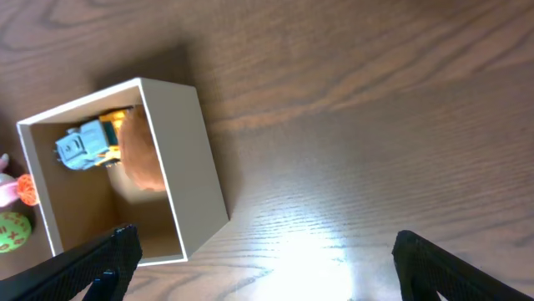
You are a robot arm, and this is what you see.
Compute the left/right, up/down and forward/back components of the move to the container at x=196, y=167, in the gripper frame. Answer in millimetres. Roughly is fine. 84 millimetres left, 85 millimetres down and 216 millimetres forward
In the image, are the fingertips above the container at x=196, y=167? no
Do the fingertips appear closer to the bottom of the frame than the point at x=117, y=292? no
